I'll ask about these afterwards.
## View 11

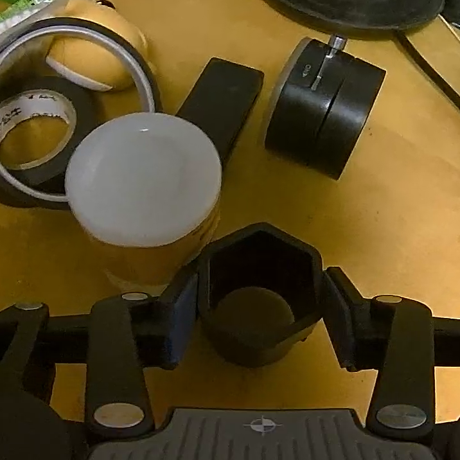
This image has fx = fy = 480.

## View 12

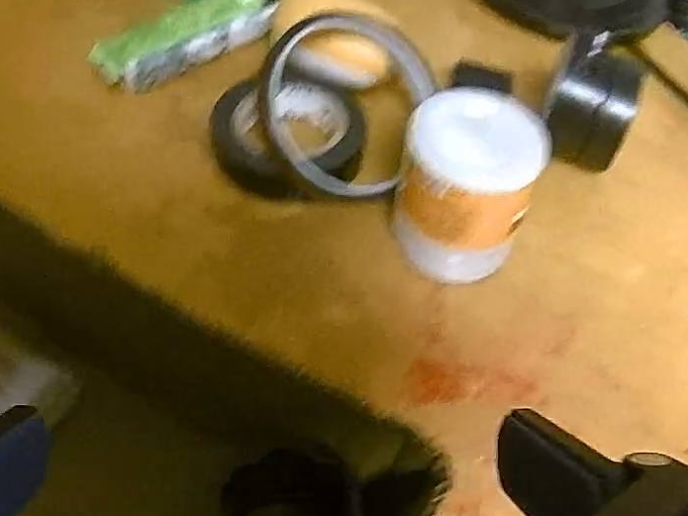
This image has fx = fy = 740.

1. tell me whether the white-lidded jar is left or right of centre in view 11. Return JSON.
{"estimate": "left"}
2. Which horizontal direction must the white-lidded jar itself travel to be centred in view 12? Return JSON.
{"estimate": "left"}
